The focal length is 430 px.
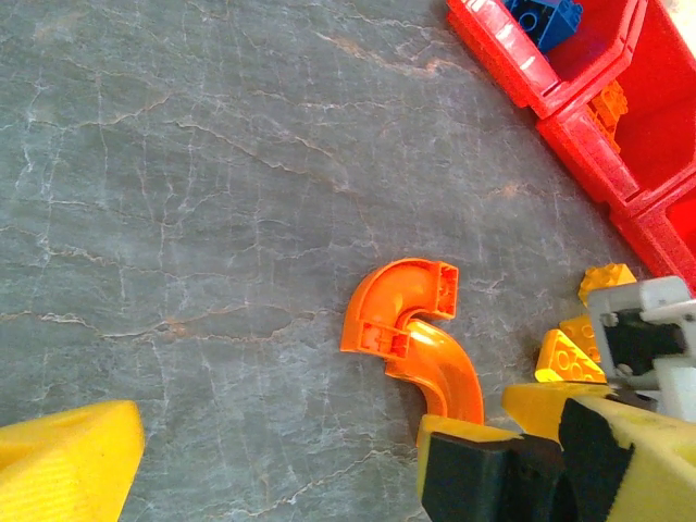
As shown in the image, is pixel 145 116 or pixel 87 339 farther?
pixel 145 116

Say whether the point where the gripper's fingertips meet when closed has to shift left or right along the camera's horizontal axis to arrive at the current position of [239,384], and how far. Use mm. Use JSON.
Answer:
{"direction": "left", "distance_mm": 49}

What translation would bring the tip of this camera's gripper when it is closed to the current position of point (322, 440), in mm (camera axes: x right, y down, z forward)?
(-11, 55, 120)

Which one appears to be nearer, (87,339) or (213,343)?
(87,339)

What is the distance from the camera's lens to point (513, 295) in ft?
1.030

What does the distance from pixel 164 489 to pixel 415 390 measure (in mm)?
140

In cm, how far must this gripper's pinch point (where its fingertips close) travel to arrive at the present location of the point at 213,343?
11.9

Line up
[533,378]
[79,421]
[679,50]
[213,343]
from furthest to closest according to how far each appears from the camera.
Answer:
[679,50]
[533,378]
[213,343]
[79,421]

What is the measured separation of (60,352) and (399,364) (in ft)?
0.517

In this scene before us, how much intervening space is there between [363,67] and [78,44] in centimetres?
16.5

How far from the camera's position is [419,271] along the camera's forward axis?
10.06 inches

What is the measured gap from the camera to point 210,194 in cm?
21.1

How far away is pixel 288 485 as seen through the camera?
200 mm

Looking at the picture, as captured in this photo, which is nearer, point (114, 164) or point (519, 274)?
point (114, 164)

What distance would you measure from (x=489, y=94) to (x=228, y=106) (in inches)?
9.07

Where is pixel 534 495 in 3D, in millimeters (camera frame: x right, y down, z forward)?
(70, 85, 154)

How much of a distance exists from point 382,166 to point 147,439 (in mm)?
198

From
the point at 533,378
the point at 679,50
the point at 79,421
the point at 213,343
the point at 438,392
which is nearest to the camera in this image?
the point at 79,421

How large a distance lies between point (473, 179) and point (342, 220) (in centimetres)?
12.6

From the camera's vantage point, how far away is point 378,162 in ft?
0.897

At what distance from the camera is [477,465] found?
0.166 meters

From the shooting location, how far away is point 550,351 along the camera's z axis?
0.950 feet

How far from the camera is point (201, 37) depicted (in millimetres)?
227

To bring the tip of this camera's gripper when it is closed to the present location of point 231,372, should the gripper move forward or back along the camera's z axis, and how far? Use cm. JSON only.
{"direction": "forward", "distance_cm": 10.4}

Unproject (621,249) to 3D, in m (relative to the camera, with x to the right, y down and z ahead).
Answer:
(0.272, -0.012, 0.414)

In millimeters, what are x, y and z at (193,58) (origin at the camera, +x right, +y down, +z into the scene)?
(-78, -106, 222)

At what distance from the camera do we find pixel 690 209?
1.544 feet
